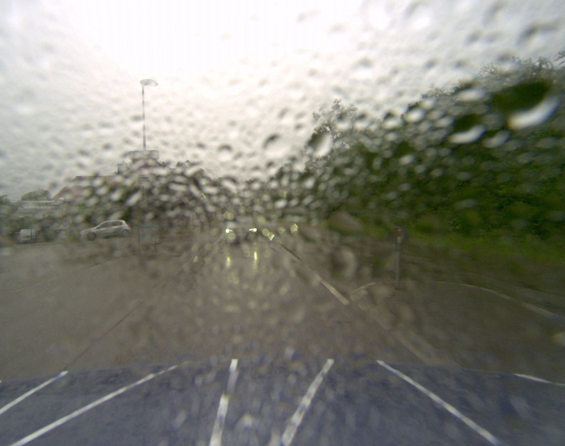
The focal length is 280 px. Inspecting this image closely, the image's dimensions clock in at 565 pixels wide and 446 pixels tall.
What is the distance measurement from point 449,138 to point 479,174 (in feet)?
7.57

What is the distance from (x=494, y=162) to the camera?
1305 cm

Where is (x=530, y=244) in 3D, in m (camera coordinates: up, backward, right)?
(-0.62, -9.97, 7.26)

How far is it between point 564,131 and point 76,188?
38.4 m

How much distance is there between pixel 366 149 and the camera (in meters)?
21.4

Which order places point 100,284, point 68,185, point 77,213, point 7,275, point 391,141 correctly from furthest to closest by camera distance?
point 68,185 → point 77,213 → point 391,141 → point 7,275 → point 100,284

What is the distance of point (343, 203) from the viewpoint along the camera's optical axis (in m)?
26.9

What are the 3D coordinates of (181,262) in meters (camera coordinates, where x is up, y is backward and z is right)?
(-1.37, -9.40, -3.54)

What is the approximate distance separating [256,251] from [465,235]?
8523mm

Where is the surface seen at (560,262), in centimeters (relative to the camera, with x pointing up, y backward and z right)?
(-97, -844, 679)

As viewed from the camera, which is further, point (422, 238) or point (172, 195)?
point (172, 195)

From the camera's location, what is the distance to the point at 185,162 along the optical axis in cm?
2702

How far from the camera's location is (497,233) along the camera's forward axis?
445 inches

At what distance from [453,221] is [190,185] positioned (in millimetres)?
21652

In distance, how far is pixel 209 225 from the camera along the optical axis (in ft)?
117

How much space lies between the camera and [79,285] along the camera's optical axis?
6.12 meters

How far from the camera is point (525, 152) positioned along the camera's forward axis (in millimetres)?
12849

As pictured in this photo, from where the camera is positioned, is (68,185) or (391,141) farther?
(68,185)

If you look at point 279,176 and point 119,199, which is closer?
point 119,199

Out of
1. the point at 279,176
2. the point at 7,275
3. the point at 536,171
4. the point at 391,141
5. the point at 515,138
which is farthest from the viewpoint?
the point at 279,176

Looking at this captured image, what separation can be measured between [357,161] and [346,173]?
3.06 meters

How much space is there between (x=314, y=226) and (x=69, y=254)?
20.7 m

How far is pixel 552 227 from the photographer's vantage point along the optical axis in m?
9.92
